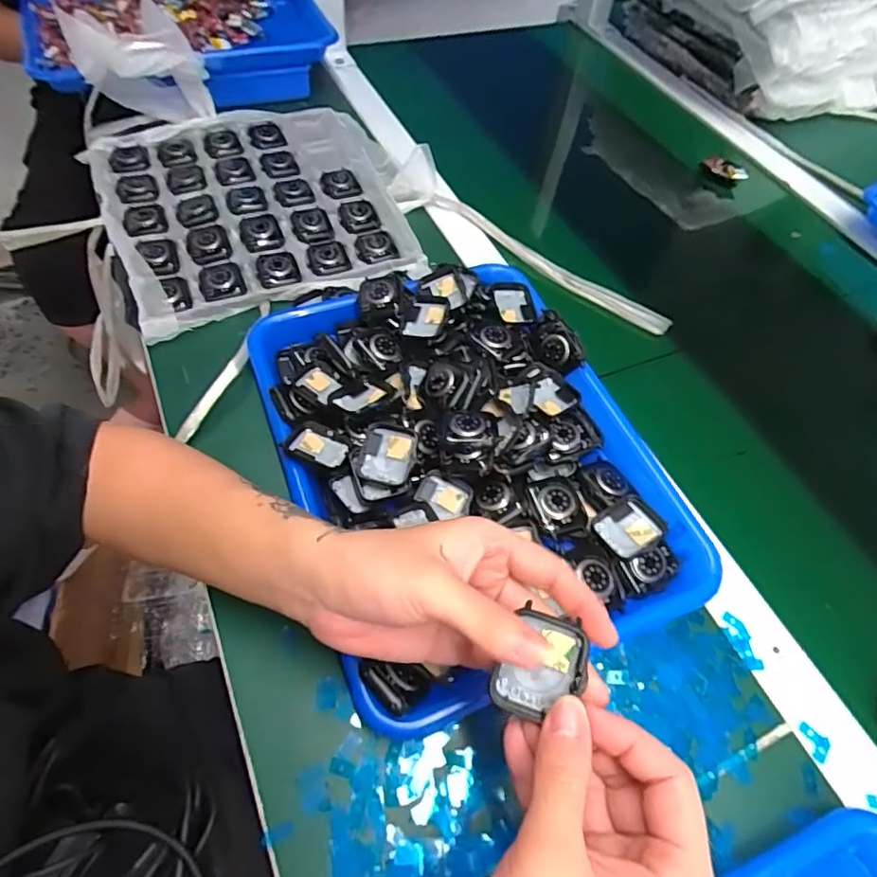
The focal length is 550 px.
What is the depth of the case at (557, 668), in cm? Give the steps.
Edges: (566, 617), (522, 720)
Actual size ≈ 5.0 cm
Size in pixels = √((566 − 522)² + (720 − 617)²) = 112 px
Depth = focal length × actual size ÷ size in pixels = 550 × 5.0 ÷ 112 = 24.6 cm
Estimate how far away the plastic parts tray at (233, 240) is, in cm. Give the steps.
Edges: (112, 247), (379, 173)
Actual size ≈ 29.3 cm
Size in pixels = √((379 − 112)² + (247 − 173)²) = 277 px
Depth = focal length × actual size ÷ size in pixels = 550 × 29.3 ÷ 277 = 58.2 cm
